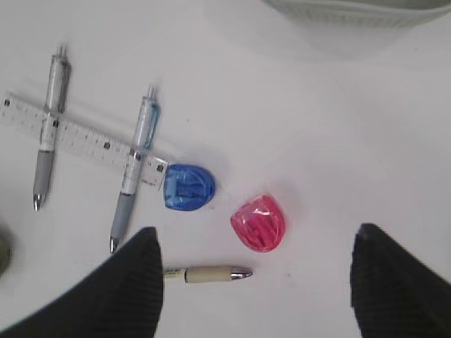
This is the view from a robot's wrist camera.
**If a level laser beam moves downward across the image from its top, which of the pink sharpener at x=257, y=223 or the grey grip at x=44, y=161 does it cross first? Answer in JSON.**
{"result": "the grey grip"}

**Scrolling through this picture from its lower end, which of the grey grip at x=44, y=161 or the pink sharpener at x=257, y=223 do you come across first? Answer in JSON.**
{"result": "the pink sharpener"}

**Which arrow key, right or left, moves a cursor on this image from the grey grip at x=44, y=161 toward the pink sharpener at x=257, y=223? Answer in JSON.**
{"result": "right"}

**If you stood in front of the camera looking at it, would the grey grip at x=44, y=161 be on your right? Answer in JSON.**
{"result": "yes"}

